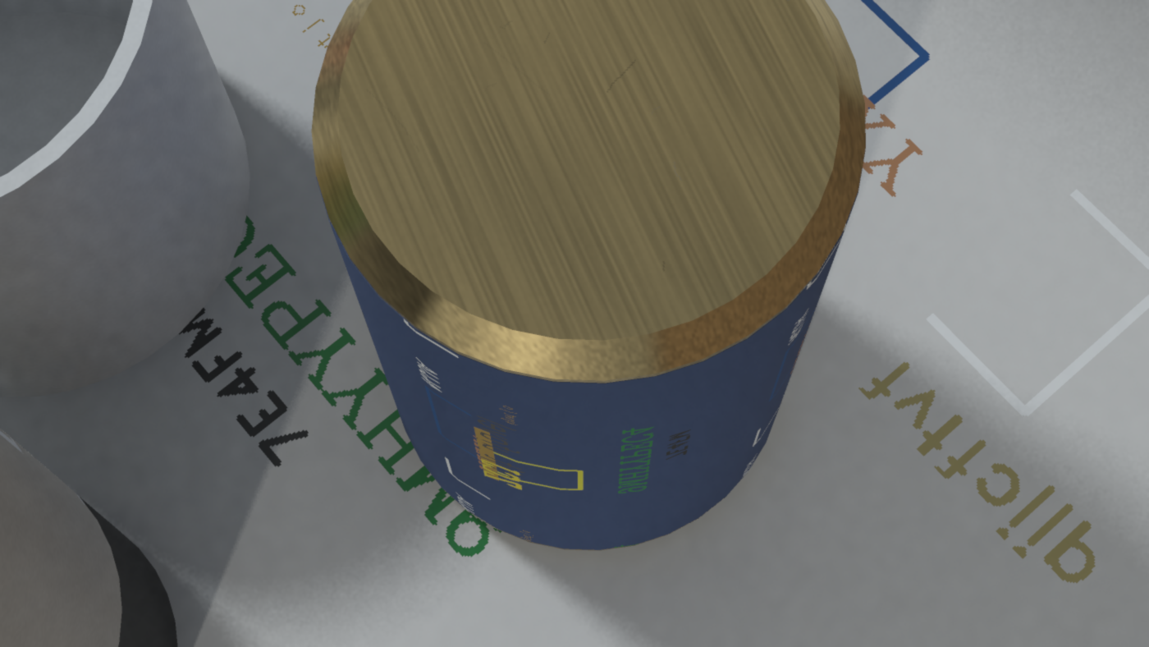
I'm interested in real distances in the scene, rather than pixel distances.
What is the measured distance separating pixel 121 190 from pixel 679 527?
11.5cm

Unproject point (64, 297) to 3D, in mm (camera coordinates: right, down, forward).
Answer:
(-87, -4, 290)

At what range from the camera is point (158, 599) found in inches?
11.89

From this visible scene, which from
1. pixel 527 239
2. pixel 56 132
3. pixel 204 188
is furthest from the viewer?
pixel 56 132

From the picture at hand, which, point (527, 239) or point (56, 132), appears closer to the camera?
point (527, 239)

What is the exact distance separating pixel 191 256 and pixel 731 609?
0.389 ft

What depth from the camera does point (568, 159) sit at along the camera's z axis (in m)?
0.221

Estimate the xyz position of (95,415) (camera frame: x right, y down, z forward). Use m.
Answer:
(-0.091, 0.017, 0.324)

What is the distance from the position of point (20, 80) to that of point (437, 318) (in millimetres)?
167

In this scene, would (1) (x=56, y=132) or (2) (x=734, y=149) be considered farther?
(1) (x=56, y=132)

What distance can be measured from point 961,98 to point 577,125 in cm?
14.7

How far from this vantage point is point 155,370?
32.7 centimetres

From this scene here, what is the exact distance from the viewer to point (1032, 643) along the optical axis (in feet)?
1.013

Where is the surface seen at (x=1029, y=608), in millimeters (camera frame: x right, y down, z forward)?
(83, 52, 311)

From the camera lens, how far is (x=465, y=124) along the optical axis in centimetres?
22.2

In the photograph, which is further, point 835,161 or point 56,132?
point 56,132

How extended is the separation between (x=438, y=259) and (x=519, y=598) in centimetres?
11.3

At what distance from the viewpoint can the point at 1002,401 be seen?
12.76 inches

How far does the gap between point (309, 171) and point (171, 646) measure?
0.097 meters

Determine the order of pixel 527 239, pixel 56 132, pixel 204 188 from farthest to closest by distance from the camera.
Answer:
1. pixel 56 132
2. pixel 204 188
3. pixel 527 239

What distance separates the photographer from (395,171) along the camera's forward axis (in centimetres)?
22.0

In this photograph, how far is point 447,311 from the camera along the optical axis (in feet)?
0.705

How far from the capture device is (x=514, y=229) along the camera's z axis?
21.7cm
